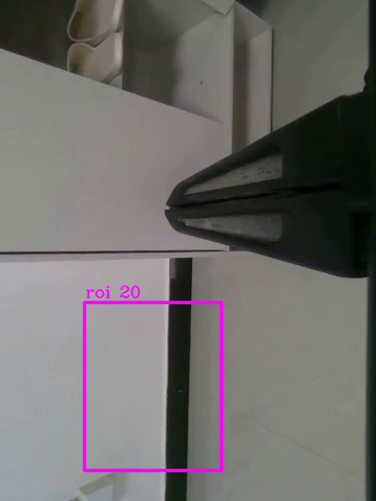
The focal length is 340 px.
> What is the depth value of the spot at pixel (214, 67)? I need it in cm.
68.2 cm
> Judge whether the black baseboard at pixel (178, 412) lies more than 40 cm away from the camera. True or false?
True
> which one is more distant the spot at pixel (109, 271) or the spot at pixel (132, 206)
The spot at pixel (109, 271)
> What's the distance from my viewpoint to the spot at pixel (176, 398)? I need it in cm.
91.9 cm
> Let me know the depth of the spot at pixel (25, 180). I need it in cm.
41.2 cm
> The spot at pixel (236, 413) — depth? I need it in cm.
82.9 cm
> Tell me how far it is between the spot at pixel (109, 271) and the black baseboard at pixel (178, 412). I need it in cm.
43.1 cm
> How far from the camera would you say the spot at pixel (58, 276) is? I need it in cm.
71.5 cm
